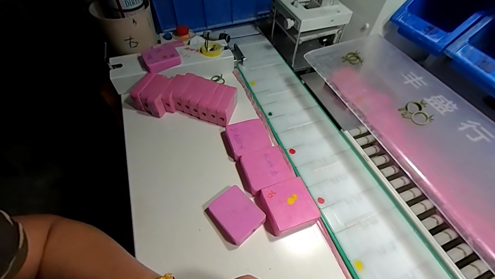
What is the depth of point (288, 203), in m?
0.326
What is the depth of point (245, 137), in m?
0.405
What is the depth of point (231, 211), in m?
0.324
